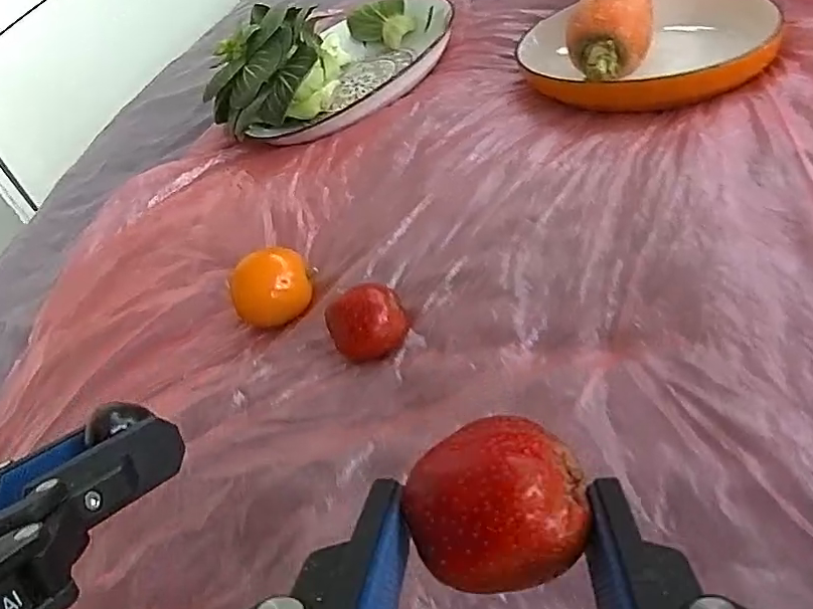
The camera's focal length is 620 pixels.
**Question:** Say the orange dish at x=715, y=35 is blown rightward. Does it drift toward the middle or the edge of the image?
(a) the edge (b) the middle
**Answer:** (a) the edge

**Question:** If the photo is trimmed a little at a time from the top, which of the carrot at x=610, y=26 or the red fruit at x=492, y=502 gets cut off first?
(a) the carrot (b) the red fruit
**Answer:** (a) the carrot

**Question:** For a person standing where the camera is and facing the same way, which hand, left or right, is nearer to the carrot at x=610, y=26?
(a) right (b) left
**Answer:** (a) right

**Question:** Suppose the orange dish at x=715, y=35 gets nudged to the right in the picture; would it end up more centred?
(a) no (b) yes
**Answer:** (a) no

